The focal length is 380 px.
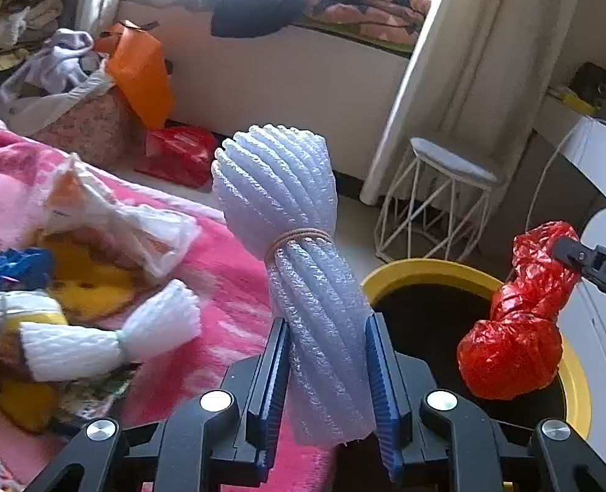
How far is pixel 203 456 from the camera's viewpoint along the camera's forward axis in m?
0.062

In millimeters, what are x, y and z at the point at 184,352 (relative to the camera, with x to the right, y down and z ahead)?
(-91, 81, 271)

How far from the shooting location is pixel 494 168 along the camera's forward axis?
110.9 cm

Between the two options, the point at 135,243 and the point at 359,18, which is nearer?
the point at 135,243

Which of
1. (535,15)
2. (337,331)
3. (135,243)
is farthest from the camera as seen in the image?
(535,15)

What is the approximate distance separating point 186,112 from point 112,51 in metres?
0.473

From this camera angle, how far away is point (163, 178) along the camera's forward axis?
1.424 m

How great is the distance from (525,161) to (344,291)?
4.676 ft

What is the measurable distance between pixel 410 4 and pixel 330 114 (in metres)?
0.549

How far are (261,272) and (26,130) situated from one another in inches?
50.48

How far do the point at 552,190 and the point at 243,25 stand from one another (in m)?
1.383

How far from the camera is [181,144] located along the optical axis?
142.9 centimetres

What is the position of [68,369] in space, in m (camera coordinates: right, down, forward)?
(-0.151, 0.079, 0.200)

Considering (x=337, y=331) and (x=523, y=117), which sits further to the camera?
(x=523, y=117)

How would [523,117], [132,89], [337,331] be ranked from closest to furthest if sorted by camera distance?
[337,331] → [523,117] → [132,89]

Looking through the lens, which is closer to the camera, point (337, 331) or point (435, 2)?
point (337, 331)

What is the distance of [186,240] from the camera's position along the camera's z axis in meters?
0.324

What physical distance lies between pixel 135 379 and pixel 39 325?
0.264 feet

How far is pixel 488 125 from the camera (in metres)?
1.220

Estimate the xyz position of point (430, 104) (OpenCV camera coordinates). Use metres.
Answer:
(0.435, -0.487, 1.190)

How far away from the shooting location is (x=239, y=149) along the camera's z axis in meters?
0.153

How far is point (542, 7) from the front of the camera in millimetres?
921

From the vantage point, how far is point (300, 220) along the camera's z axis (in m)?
0.143
